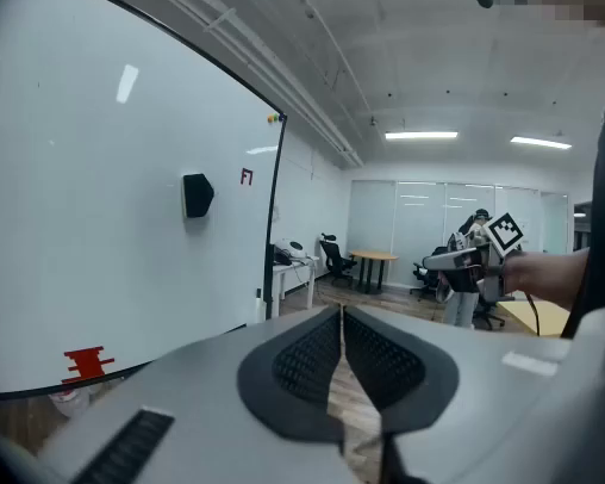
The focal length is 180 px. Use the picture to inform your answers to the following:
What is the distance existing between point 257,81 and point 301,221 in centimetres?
228.1

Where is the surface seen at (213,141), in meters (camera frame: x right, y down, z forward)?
(-0.281, -0.295, 0.483)

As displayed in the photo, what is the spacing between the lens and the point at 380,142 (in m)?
3.621

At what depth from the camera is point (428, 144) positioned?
305.9 cm

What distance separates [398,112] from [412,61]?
1.209m

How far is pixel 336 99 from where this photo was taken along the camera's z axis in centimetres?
237.2

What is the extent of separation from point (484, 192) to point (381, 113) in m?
2.830

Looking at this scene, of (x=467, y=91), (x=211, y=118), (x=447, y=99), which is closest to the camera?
(x=211, y=118)

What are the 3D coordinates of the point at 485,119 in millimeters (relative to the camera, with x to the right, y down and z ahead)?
(3618, -2399, 1952)

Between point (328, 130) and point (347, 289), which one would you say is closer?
point (328, 130)

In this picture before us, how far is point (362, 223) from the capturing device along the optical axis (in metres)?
3.975

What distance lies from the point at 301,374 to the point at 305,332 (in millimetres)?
21

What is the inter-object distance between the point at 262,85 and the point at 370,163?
2.938m

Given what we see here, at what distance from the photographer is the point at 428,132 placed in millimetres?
2201

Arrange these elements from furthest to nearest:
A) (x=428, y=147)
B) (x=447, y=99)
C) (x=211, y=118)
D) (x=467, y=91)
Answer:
(x=428, y=147)
(x=447, y=99)
(x=467, y=91)
(x=211, y=118)

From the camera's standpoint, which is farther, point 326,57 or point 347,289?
point 347,289

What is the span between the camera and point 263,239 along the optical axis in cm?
74.7

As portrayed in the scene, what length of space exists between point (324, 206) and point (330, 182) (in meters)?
0.604

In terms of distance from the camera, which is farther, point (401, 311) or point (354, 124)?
point (354, 124)

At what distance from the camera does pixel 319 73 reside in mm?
1853

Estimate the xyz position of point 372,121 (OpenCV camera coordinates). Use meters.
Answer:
(1.061, -1.924, 2.318)

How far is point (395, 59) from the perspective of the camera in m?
1.640

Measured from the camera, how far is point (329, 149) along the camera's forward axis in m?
3.652
